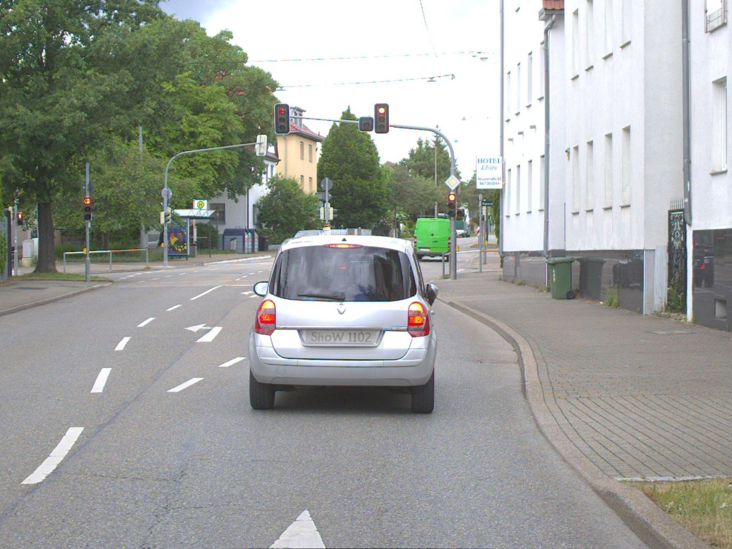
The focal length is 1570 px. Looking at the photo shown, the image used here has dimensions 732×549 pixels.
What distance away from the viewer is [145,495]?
30.7 ft

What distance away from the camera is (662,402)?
14.8 m

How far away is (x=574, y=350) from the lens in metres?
20.8

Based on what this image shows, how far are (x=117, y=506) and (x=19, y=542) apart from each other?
3.63ft

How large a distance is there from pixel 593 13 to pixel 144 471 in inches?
1052

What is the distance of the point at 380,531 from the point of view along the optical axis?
835 centimetres

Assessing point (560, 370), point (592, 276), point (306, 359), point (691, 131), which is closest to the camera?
point (306, 359)

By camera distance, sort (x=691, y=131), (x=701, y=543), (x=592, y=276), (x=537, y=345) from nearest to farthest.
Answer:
(x=701, y=543) → (x=537, y=345) → (x=691, y=131) → (x=592, y=276)

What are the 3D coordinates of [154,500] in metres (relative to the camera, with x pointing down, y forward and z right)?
(1.32, 9.22, -1.24)

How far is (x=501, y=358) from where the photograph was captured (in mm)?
20582

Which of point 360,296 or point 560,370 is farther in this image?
point 560,370

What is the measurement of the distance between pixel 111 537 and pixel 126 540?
0.34 ft

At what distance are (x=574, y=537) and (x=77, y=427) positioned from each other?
5.74 m

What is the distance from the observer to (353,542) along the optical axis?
316 inches

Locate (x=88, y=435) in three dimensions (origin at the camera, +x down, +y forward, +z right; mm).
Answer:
(1253, 12270, -2172)

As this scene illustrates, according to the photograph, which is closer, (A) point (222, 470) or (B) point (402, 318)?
(A) point (222, 470)

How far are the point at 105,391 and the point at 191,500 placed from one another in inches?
273

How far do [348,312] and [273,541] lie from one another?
526 centimetres

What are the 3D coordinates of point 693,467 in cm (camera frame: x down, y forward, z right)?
(130, 1065, 222)

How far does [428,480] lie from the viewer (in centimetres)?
1024

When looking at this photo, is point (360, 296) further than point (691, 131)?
No

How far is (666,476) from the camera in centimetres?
1037

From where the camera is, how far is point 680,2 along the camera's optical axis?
92.0ft
